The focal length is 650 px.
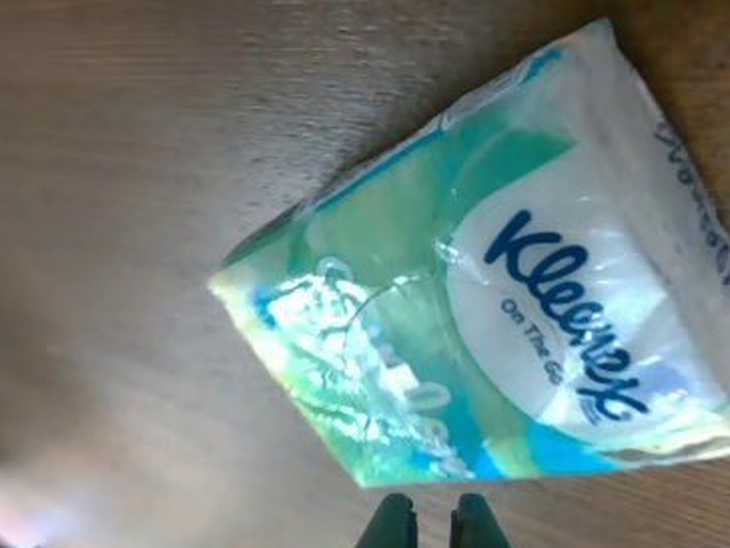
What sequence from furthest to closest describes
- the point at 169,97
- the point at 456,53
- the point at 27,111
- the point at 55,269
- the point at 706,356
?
the point at 55,269
the point at 27,111
the point at 169,97
the point at 456,53
the point at 706,356

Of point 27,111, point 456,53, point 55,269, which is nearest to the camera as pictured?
point 456,53

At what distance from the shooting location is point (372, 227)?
0.296ft

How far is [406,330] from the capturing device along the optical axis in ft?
0.309

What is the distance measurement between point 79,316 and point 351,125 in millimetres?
163

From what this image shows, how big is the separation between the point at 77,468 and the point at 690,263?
36.6 centimetres

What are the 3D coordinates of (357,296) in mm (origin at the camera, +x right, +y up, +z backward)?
(-1, -3, -97)

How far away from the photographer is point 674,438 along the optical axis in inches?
3.19

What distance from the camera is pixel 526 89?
0.072m

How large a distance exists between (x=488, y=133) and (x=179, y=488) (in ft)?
0.845

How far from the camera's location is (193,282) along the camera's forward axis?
0.180 metres

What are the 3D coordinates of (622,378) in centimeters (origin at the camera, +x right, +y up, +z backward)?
(3.3, -1.3, -7.9)

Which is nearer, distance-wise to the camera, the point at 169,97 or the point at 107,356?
the point at 169,97

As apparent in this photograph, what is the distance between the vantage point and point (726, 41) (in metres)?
0.075

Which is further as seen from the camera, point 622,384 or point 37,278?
point 37,278

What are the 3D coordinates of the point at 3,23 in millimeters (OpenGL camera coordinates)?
(-85, 59, -164)

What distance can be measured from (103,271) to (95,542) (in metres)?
0.324

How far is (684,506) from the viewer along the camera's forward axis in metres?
0.119

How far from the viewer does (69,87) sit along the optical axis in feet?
0.534

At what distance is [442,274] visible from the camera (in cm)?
8.5

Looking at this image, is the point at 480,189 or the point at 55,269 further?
the point at 55,269

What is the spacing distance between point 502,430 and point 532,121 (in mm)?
44

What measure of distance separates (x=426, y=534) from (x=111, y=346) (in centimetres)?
13.0
